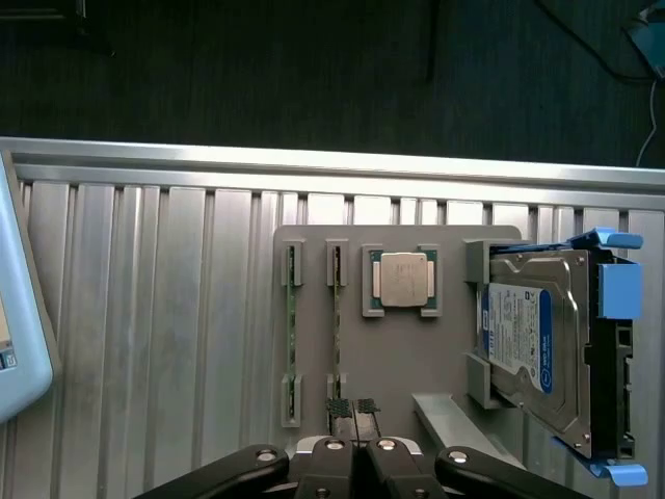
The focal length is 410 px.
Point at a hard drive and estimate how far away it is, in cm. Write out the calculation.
Position in the image: (557, 358)
Opposite edges: (553, 251), (557, 437)
Span in pixels = √((557 - 553)² + (437 - 251)²) = 186 px
True span ≈ 10.1 cm
Depth = focal length · true span / span in pixels = 410 · 10.1 / 186 = 22.3 cm
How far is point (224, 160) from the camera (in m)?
0.35
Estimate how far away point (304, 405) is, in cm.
33.6
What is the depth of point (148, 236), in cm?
35.0
